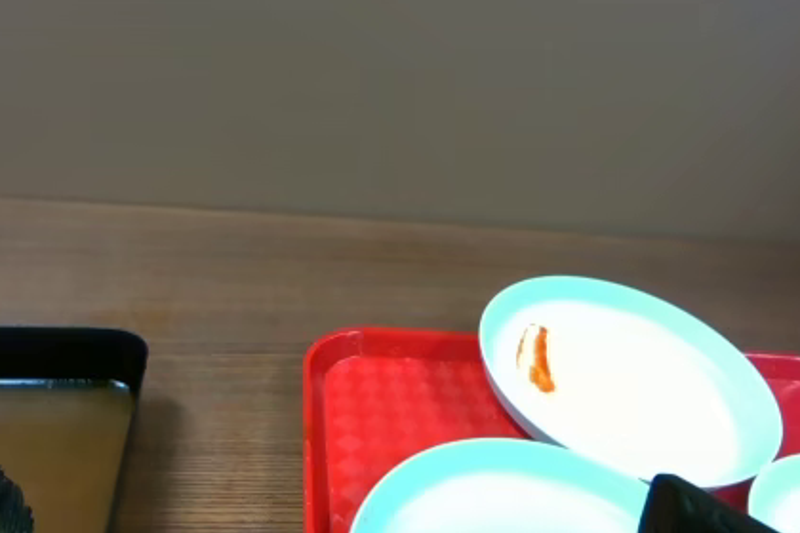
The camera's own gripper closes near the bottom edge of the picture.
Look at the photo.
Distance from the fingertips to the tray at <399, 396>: 0.291 m.
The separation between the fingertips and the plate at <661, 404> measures 0.367 m.
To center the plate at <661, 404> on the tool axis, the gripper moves 0.210 m right and 0.166 m down.
